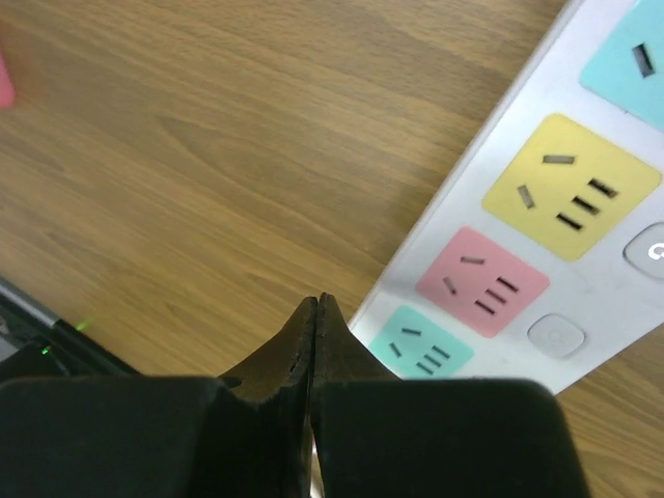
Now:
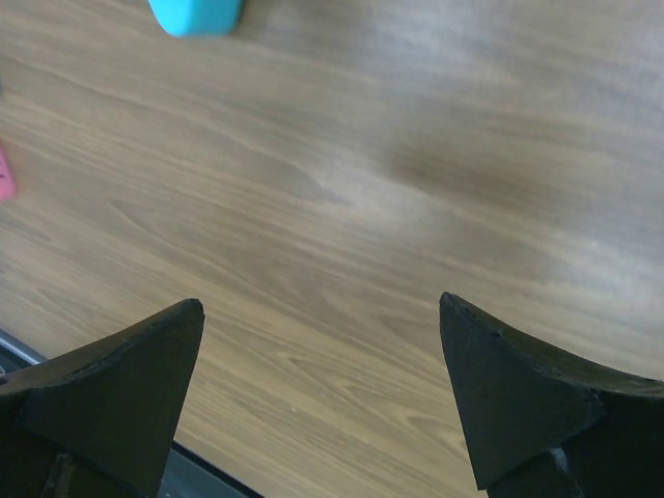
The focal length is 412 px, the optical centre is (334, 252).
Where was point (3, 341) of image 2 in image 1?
[3, 290]
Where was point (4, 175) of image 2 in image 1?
[1, 75]
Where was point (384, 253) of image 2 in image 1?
hidden
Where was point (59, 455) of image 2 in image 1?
on the gripper
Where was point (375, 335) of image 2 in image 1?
hidden
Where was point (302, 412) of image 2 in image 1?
hidden
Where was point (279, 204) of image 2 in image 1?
[443, 135]
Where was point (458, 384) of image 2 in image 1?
on the gripper
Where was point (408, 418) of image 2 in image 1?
hidden
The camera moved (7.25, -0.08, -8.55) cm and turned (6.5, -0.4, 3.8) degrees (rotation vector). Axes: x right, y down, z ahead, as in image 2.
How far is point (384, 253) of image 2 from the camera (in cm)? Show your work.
Same point in image 1: hidden, so can't triangulate
Estimated depth ≈ 22.9 cm
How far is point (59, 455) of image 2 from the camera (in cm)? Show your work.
Same point in image 1: it moves with the camera, so can't triangulate
Estimated depth ≈ 7.2 cm
